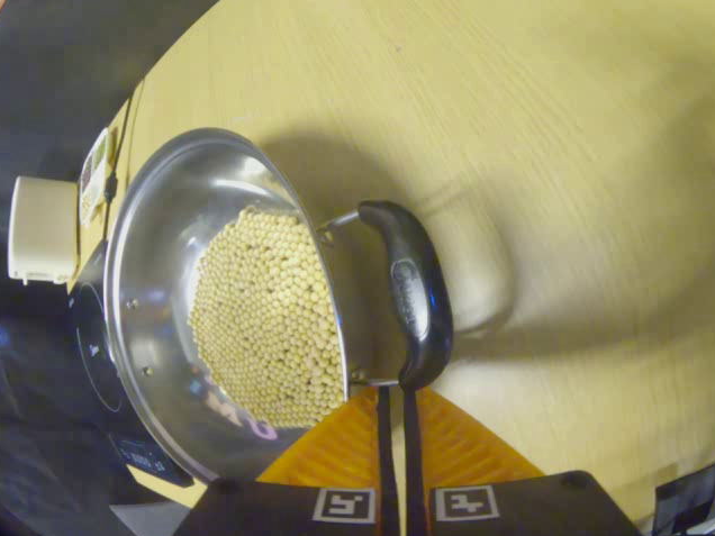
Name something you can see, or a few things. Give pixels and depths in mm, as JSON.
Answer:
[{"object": "steel pot", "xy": [164, 210], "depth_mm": 274}]

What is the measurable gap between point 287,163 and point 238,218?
0.064 m

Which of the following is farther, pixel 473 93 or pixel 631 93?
pixel 473 93

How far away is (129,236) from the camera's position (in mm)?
275

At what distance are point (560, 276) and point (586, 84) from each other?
125 millimetres

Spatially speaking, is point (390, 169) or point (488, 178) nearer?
point (488, 178)

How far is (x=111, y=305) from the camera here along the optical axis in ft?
0.918

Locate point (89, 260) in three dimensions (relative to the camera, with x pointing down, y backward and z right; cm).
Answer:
(-0.4, -39.3, -36.9)

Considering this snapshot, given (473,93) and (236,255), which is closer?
(473,93)

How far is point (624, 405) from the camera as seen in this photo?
135 millimetres

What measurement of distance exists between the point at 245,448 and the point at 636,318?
0.298m

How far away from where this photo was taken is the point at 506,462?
0.271ft

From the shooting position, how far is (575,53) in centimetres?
14.7

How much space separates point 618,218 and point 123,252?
369 mm

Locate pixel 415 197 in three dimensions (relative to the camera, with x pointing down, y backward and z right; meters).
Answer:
(-0.047, -0.204, 0.033)

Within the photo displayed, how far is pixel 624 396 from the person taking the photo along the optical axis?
0.136 metres

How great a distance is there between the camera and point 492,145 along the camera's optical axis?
0.179 metres

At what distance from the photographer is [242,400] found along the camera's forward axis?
0.284 m
